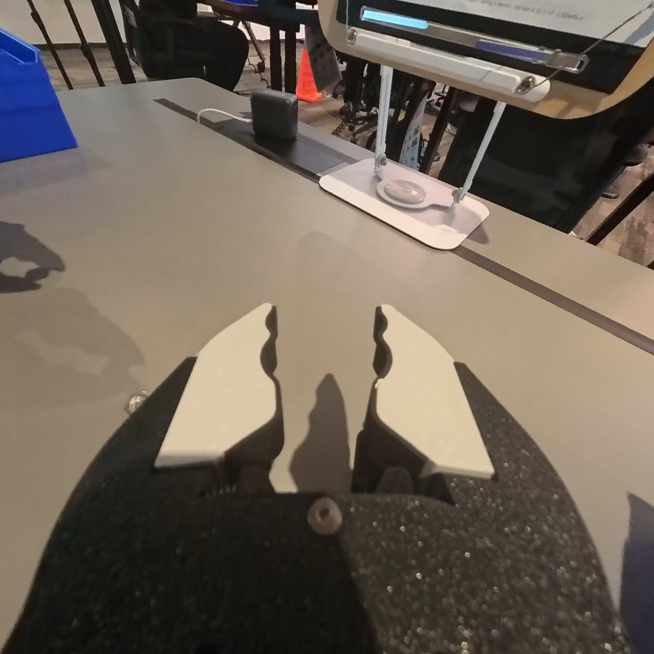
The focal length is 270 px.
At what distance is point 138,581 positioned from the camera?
0.135ft

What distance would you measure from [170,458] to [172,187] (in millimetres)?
411

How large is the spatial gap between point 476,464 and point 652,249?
2942 millimetres

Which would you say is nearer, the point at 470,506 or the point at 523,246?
the point at 470,506

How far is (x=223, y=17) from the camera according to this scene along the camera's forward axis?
9.649 feet

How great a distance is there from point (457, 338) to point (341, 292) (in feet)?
0.39

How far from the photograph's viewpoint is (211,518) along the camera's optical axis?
0.05 meters

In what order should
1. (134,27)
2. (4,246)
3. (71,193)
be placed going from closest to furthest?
(4,246) < (71,193) < (134,27)

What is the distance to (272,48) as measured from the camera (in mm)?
2020

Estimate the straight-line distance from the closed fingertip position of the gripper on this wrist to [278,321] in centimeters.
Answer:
11.5

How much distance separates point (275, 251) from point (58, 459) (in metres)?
0.24

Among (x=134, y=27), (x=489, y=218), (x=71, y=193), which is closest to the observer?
(x=71, y=193)

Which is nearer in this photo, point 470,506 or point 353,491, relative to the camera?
point 470,506

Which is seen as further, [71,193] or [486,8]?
[71,193]

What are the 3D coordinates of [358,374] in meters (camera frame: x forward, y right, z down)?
(0.225, 0.026, 0.039)

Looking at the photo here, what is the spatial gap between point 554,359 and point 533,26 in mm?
282

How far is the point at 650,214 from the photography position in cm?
224.8

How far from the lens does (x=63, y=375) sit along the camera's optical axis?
0.20 metres

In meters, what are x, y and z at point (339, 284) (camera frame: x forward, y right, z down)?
(0.288, 0.013, -0.044)

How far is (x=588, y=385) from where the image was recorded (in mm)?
243

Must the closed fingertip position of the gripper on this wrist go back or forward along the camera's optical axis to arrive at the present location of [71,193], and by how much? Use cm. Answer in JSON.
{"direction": "forward", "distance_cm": 19.0}

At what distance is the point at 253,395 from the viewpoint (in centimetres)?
7.7

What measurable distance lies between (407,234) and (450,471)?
34.0 cm

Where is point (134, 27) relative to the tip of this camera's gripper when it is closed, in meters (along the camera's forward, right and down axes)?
(1.532, -1.178, -1.820)

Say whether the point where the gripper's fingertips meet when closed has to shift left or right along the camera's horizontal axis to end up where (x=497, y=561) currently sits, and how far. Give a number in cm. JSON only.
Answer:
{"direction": "right", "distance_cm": 2.7}

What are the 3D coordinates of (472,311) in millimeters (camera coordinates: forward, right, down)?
(285, 151, -16)

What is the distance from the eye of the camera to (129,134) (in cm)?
44.7
